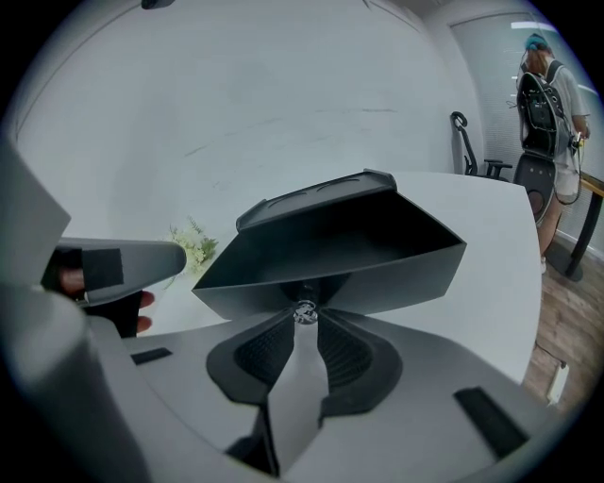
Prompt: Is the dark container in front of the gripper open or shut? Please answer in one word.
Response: Open

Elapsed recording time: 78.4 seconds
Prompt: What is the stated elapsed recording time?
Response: 78.4 seconds

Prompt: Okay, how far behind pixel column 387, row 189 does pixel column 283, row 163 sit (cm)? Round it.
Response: 29

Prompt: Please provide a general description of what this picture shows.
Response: A gripper is positioned in front of a dark, open box-like container on a white table, with pale flowers to the left and a person wearing a backpack-like device standing in the background on the right.

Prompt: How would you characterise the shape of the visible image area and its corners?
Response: The image has a wide, fisheye-like view with darkened corners.

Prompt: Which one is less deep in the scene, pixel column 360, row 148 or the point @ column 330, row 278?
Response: point @ column 330, row 278

